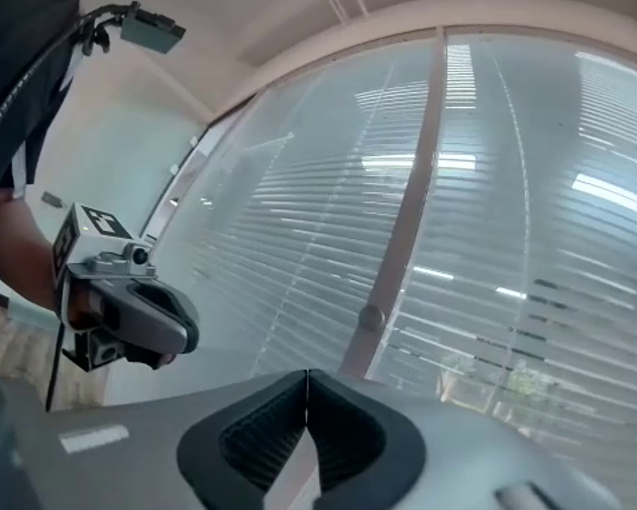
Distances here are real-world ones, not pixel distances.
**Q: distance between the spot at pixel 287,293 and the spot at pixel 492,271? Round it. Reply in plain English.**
34cm or so.

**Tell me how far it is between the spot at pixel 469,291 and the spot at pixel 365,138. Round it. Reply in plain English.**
Straight line: 41cm.

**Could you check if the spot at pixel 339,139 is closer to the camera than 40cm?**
No.

